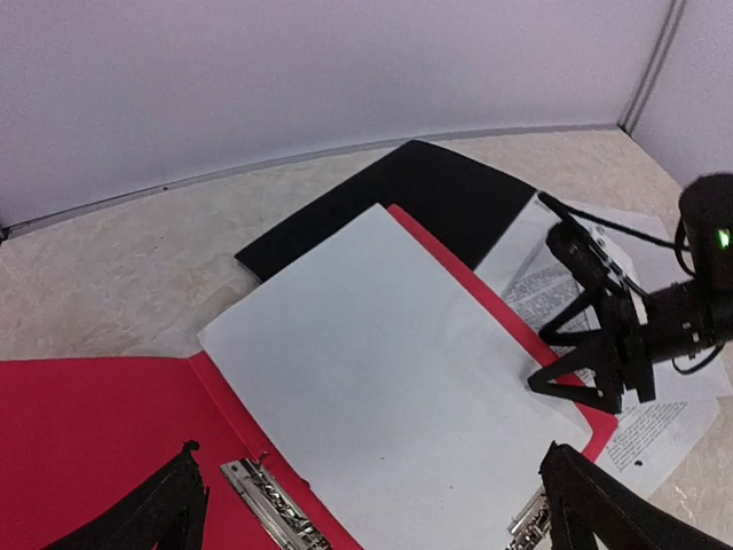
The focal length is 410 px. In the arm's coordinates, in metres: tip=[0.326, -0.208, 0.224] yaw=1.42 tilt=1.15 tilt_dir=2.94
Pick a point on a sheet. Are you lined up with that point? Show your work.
Sheet: at (389, 367)
Where the gripper would land if lowered vertically: (345, 527)
Error right in the image: about 0.034 m
Error up in the image: about 0.124 m
Image right, in the arm's axes = (cos(yaw), sin(yaw)) = (cos(1.42), sin(1.42)) = (0.150, 0.989)
Image up, in the arm's axes = (-sin(yaw), cos(yaw)) = (-0.989, 0.150)
Move = error right * image right + error up * image up = 0.034 * (0.150, 0.989) + 0.124 * (-0.989, 0.150) = (-0.118, 0.052) m
Target = tip + move = (0.326, -0.208) + (-0.118, 0.052) = (0.208, -0.156) m
Distance to move = sqrt((-0.118)^2 + 0.052^2) = 0.129 m
Lined up (within 0.02 m)? 0.129 >= 0.02, so no
